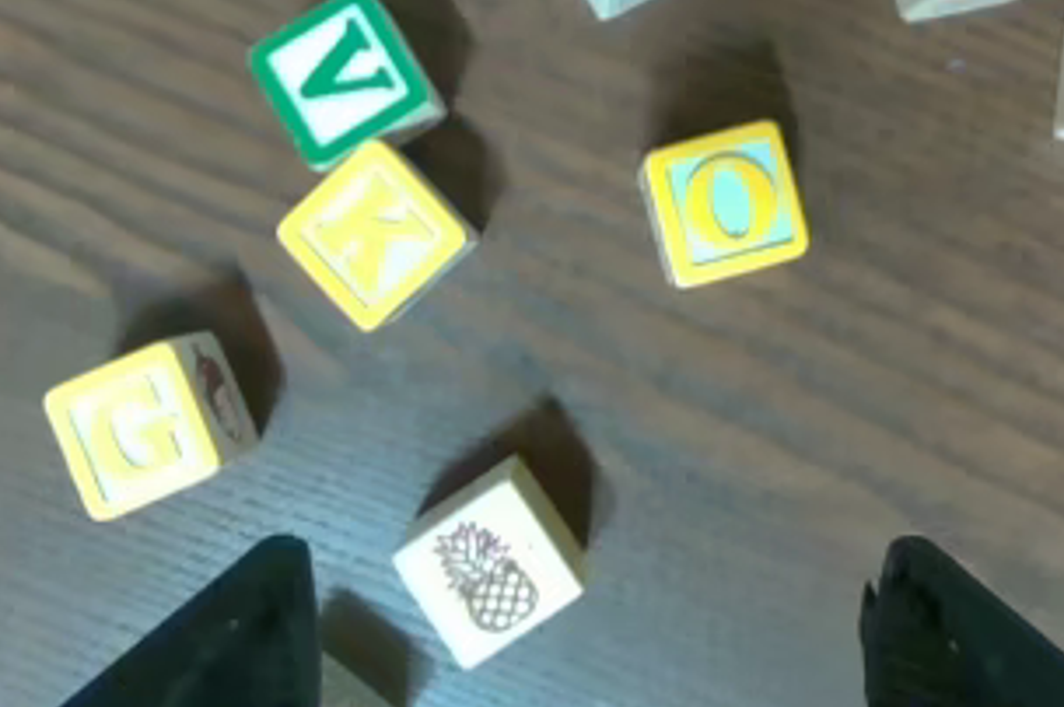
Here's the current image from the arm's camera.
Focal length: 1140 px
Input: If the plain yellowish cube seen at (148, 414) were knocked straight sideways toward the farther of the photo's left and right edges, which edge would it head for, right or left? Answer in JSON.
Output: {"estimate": "right"}
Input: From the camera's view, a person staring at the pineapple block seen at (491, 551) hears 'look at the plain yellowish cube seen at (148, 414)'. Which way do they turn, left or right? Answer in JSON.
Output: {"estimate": "left"}
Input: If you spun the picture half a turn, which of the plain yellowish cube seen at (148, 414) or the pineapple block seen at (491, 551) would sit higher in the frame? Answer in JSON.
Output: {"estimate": "the pineapple block"}
